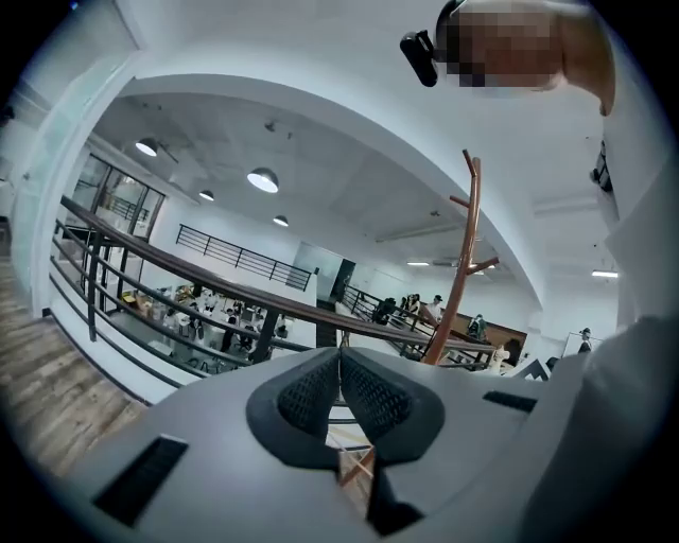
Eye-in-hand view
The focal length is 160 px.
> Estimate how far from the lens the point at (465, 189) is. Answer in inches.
46.9 in
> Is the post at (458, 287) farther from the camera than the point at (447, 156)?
nope
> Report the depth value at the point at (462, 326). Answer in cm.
539.2 cm
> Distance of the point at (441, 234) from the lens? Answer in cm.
493.9 cm
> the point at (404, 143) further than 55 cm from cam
yep
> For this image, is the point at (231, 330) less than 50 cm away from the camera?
nope
